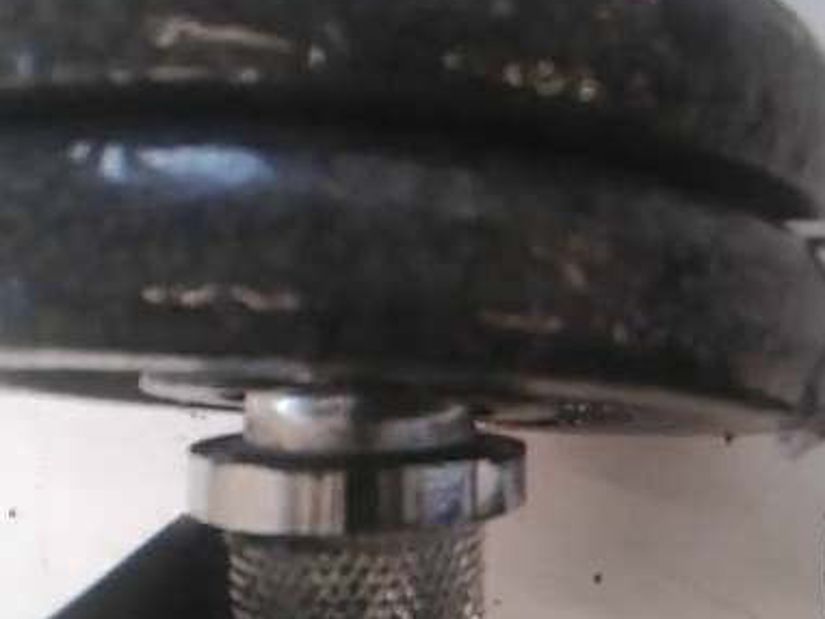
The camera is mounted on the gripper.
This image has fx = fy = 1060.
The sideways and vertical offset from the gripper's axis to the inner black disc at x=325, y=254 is 1.2 centimetres left and 5.4 centimetres up.
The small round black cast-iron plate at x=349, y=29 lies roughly 7.8 centimetres from the fingertips.
